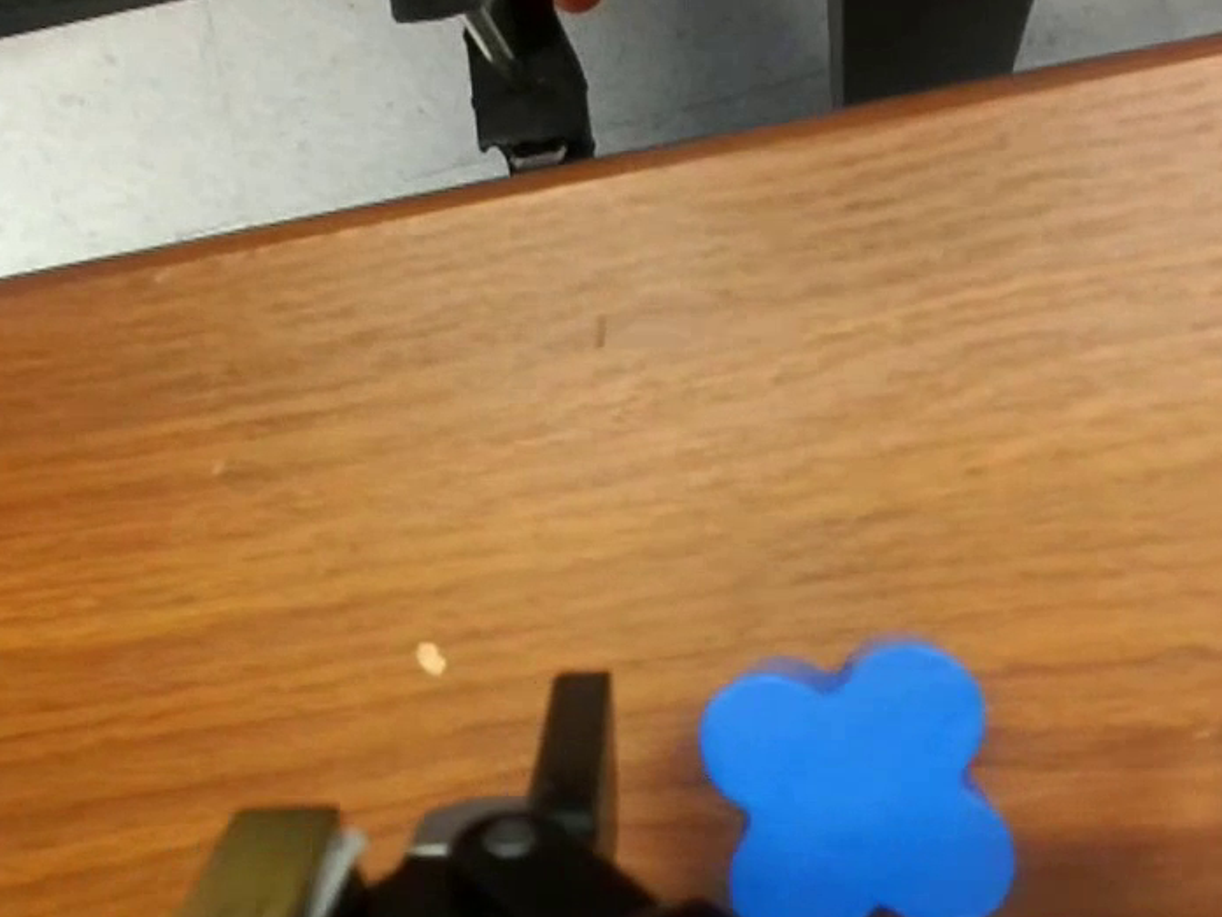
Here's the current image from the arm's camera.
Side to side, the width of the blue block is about 30 mm.
